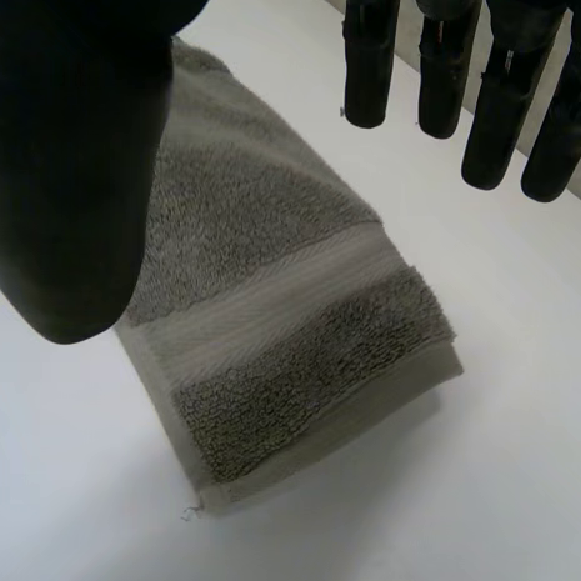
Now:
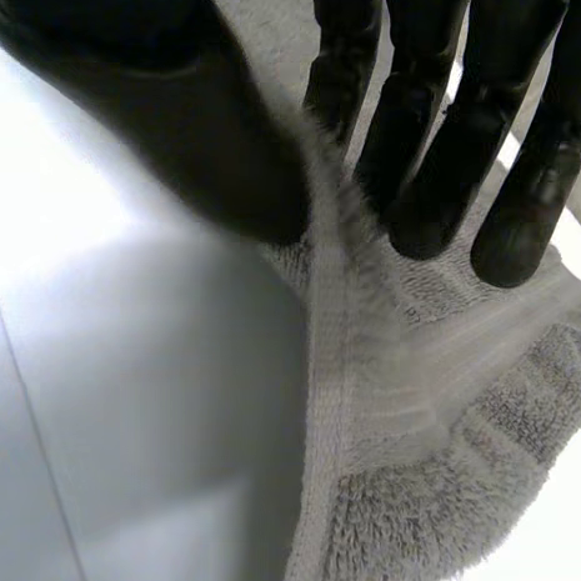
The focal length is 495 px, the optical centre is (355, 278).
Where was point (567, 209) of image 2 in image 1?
hidden
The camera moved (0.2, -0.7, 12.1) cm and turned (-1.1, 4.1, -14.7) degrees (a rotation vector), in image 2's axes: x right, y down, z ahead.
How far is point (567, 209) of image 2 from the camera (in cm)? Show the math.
In image 1: hidden, so can't triangulate
Depth: about 55.3 cm
